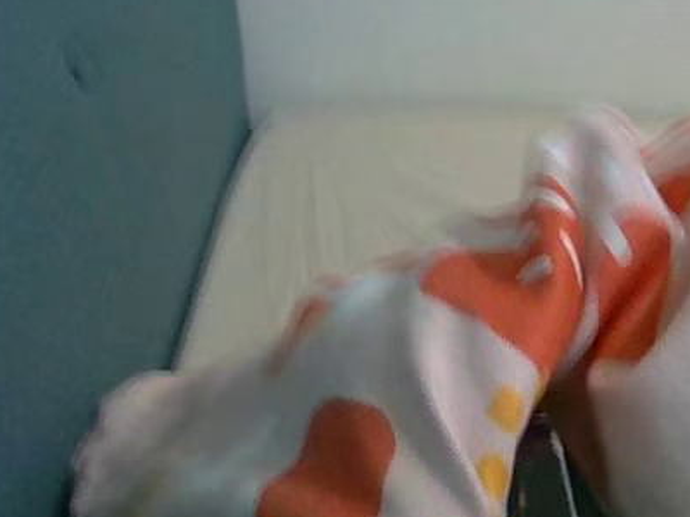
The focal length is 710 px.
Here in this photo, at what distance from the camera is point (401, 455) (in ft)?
0.253

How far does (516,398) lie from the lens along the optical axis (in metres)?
0.079

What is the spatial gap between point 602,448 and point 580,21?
34.12 inches

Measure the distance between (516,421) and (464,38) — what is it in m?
0.848

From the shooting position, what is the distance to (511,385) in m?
0.080

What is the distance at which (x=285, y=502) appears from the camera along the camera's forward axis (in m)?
0.082

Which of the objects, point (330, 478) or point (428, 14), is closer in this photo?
point (330, 478)

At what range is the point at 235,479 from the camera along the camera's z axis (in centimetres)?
9.5

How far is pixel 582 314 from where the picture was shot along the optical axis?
90mm

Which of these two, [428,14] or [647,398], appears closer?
[647,398]

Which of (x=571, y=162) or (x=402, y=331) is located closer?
(x=402, y=331)

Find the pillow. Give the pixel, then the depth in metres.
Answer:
(437,330), 0.086 metres

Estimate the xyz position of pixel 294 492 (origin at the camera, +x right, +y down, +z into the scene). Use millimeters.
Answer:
(-6, 27, 82)

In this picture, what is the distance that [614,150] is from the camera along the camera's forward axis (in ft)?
0.341

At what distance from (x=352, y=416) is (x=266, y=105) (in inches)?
33.77

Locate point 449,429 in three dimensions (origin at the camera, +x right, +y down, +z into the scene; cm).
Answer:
(1.1, 1.9, 7.5)

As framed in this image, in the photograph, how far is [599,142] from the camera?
4.18 inches
